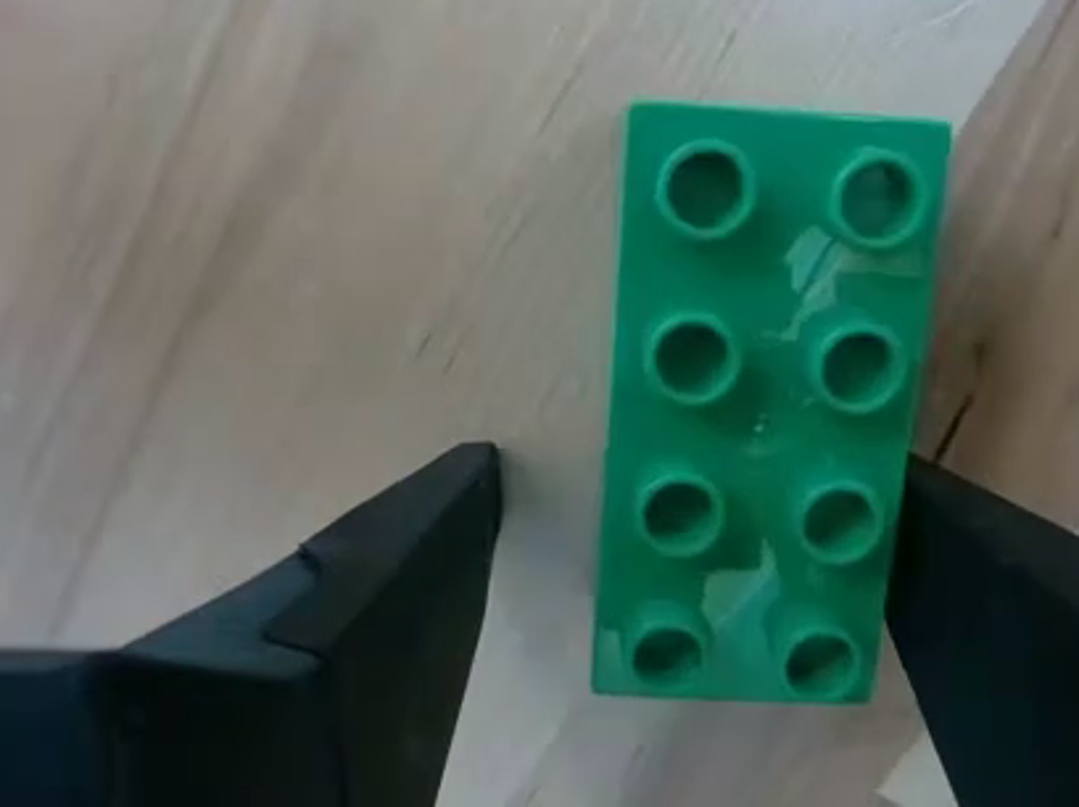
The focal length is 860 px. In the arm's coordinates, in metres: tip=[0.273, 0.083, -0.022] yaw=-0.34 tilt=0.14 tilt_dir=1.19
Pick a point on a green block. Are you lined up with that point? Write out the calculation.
Green block: pixel (779, 439)
Going straight down, the gripper lands at: (694, 489)
Offset right in the picture ≈ 0.005 m
Offset up in the picture ≈ 0.015 m
Picture right, in the arm's axes = (cos(yaw), sin(yaw)) = (cos(-0.34), sin(-0.34)) = (0.943, -0.333)
Picture up, in the arm's axes = (-sin(yaw), cos(yaw)) = (0.333, 0.943)
Move = offset right · picture right + offset up · picture up = 0.005 · (0.943, -0.333) + 0.015 · (0.333, 0.943) = (0.010, 0.012) m
Target = tip + move = (0.273, 0.083) + (0.010, 0.012) = (0.283, 0.095) m
Distance to move = √(0.010² + 0.012²) = 0.016 m
Lined up (within 0.02 m)? 0.016 < 0.02, so yes
